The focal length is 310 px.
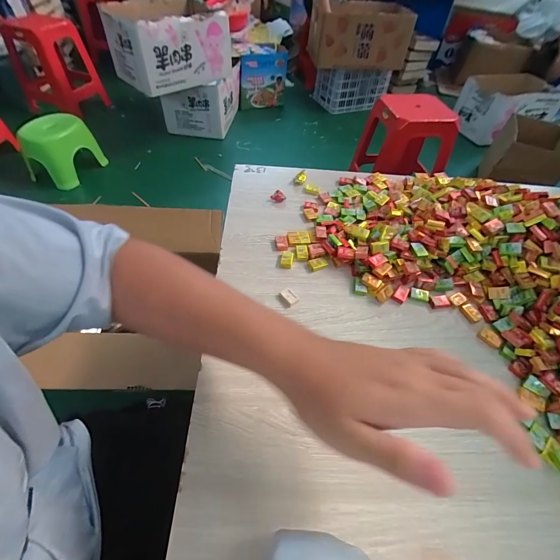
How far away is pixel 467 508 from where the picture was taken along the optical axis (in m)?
0.30

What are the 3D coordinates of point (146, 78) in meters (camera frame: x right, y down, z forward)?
(-0.679, -1.026, 1.547)

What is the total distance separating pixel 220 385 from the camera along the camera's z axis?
0.35 m

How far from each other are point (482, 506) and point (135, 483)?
0.51 m

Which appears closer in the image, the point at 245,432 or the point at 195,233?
the point at 245,432

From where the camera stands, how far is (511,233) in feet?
1.49

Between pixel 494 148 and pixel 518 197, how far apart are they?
150.6 cm

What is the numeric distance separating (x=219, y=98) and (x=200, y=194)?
56.1 cm

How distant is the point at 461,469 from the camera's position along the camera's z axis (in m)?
0.32

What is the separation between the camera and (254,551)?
0.26 meters

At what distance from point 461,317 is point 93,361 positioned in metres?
0.73

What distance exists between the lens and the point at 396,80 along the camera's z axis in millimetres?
2088

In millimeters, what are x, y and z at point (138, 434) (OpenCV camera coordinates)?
(-257, 280, 563)

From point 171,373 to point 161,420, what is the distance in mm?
116

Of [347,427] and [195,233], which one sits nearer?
[347,427]

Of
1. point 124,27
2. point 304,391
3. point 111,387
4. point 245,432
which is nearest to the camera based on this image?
point 304,391

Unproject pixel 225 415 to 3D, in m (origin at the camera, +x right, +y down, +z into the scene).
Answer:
(-0.057, 0.143, 0.327)

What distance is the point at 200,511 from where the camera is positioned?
10.96 inches

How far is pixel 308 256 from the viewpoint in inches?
18.72

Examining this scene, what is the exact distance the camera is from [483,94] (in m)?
1.85

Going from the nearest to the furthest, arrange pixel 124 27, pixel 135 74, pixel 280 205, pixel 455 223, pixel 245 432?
pixel 245 432 < pixel 455 223 < pixel 280 205 < pixel 124 27 < pixel 135 74

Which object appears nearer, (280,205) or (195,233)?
(280,205)

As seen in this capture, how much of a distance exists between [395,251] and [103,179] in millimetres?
1826
